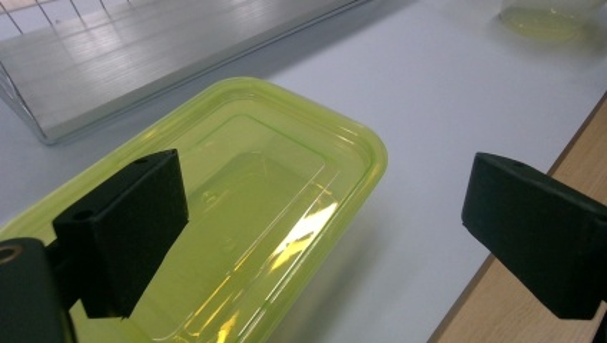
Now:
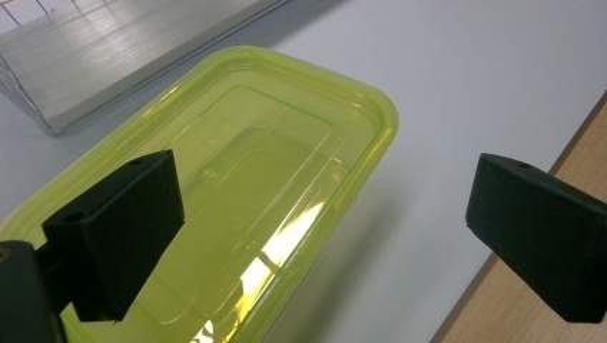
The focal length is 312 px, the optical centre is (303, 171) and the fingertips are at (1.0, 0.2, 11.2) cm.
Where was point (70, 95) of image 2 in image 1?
[69, 106]
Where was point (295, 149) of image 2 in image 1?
[289, 177]
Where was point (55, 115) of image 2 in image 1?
[52, 125]
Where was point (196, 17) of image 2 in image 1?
[200, 43]
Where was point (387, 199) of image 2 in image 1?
[371, 233]
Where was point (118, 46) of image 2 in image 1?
[121, 63]
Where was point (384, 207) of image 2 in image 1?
[368, 241]
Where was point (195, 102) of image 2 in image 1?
[194, 123]
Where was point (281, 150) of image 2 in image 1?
[276, 178]
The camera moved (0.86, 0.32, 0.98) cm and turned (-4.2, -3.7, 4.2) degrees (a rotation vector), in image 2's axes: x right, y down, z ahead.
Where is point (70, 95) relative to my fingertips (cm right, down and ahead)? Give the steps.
Same point in image 1: (69, 106)
Lens distortion: small
Corrected for the turn = (69, 106) rotated by (4.2, 3.7, -4.2) degrees = (91, 101)
Disparity in x = 91 − 70 = 21 px
Pixels from centre = 91 − 303 = -212 px
Depth = (focal length × move right − pixels from centre × move ahead) ÷ disparity = (312 × 0.86 − (-212) × 0.98) ÷ 21 = (268.32 − (-207.76)) ÷ 21 = 476.08 ÷ 21 = 22.7 cm
Right of the camera ≈ -17.2 cm
Down from the camera ≈ -5.7 cm
Offset = (right, down, depth) − fingertips = (-17.2, -5.7, 22.7) − (1.0, 0.2, 11.2) = (-18.2, -5.9, 11.5) cm
Between the fingers? no
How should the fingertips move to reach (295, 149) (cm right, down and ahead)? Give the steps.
Same point in image 1: (289, 177)
Lens distortion: small
Corrected for the turn = (289, 177) rotated by (4.2, 3.7, -4.2) degrees = (309, 154)
Disparity in x = 309 − 295 = 14 px
Pixels from centre = 309 − 303 = 6 px
Depth = (focal length × move right − pixels from centre × move ahead) ÷ disparity = (312 × 0.86 − 6 × 0.98) ÷ 14 = (268.32 − 5.88) ÷ 14 = 262.44 ÷ 14 = 18.7 cm
Right of the camera = (x − centre x) × depth ÷ focal length = (295 − 303) × 18.7 ÷ 312 = -0.5 cm
Down from the camera = (y − centre y) × depth ÷ focal length = (149 − 171) × 18.7 ÷ 312 = -1.3 cm
Offset = (right, down, depth) − fingertips = (-0.5, -1.3, 18.7) − (1.0, 0.2, 11.2) = (-1.5, -1.5, 7.5) cm
Between the fingers? no
